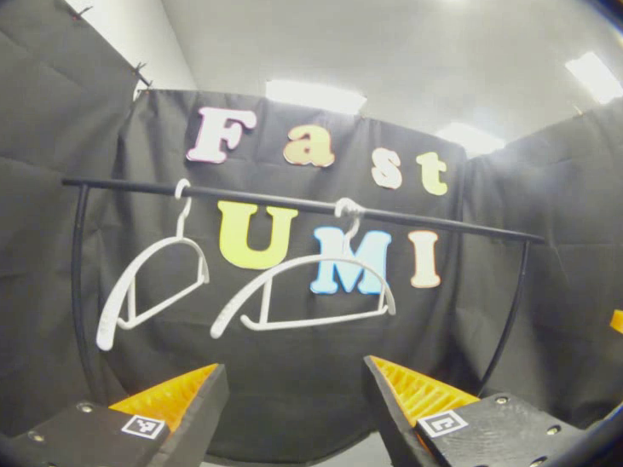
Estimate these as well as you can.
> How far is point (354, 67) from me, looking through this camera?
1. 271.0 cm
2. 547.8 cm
1. 271.0 cm
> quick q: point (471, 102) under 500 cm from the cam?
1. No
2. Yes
2. Yes
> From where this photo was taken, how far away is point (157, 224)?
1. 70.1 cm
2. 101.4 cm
2. 101.4 cm
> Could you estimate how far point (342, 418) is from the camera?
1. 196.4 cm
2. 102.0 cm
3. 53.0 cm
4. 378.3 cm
2. 102.0 cm
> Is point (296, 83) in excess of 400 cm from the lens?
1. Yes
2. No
2. No
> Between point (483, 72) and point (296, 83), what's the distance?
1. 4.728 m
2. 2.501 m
2. 2.501 m
